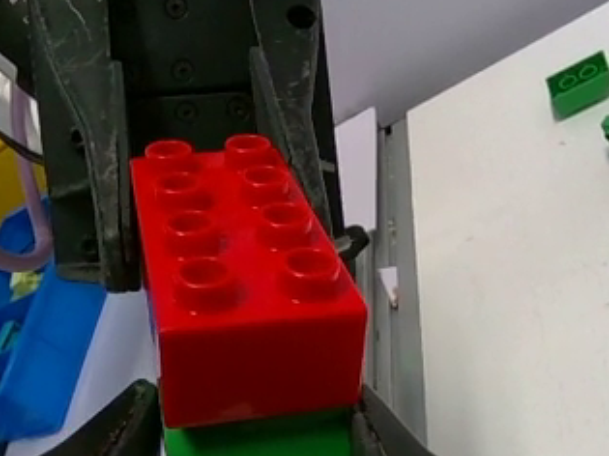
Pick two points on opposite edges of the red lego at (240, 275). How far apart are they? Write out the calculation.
Real span ≈ 2.9 cm
Edges: (150, 288), (341, 262)
Apparent span = sqrt((341 - 150)^2 + (288 - 262)^2) = 193 px
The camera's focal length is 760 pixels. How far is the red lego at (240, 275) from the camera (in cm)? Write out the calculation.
Distance from the camera = focal length * real span / apparent span = 760 * 2.9 / 193 = 11.4 cm
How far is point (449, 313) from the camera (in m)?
0.563
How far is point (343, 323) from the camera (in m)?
0.111
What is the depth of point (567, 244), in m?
0.530
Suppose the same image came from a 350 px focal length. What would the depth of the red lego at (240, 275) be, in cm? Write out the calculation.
Distance from the camera = focal length * real span / apparent span = 350 * 2.9 / 193 = 5.3 cm
